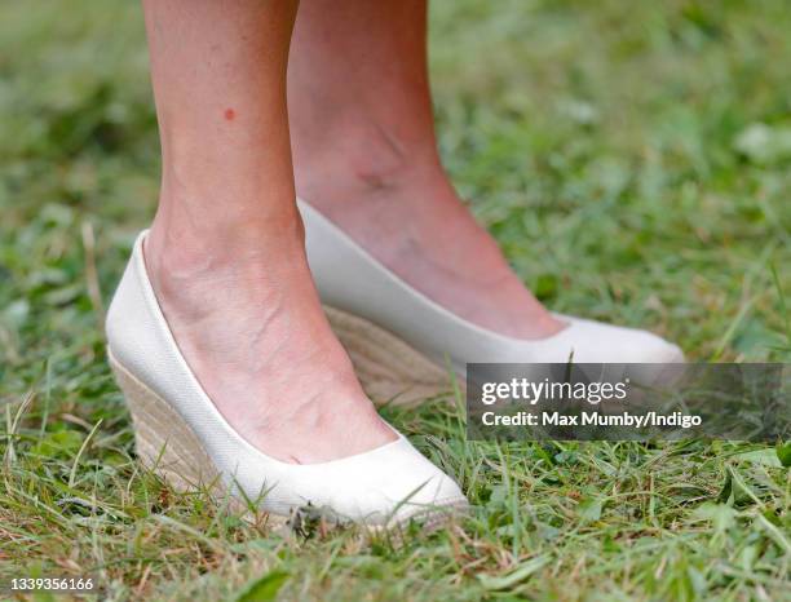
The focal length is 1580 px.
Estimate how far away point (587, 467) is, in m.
0.884
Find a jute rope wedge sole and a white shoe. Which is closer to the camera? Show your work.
Jute rope wedge sole: at (233, 457), depth ≈ 85.6 cm
White shoe: at (438, 324), depth ≈ 102.4 cm
Depths: 85.6 < 102.4
Closer to the camera: jute rope wedge sole
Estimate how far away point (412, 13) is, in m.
1.001
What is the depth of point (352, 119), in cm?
101.1
